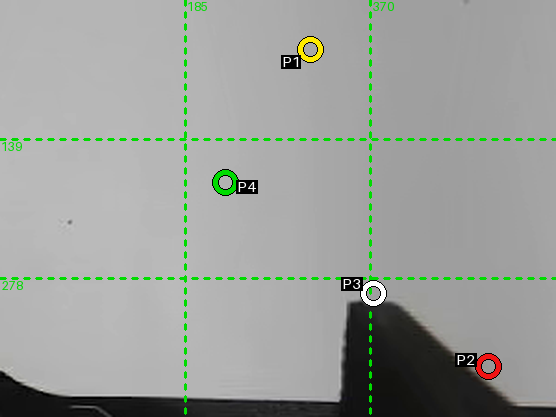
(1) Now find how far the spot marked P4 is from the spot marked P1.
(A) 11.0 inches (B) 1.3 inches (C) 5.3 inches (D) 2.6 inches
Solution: (D)
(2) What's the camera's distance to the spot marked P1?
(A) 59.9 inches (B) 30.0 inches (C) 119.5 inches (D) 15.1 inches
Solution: (D)
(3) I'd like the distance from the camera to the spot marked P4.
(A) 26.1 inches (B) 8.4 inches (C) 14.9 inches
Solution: (C)
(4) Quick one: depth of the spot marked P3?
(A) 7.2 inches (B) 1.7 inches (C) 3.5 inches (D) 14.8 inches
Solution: (D)
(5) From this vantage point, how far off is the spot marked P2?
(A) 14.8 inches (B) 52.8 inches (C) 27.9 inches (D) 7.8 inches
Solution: (A)
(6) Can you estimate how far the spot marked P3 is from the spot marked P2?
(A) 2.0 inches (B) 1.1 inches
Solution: (A)
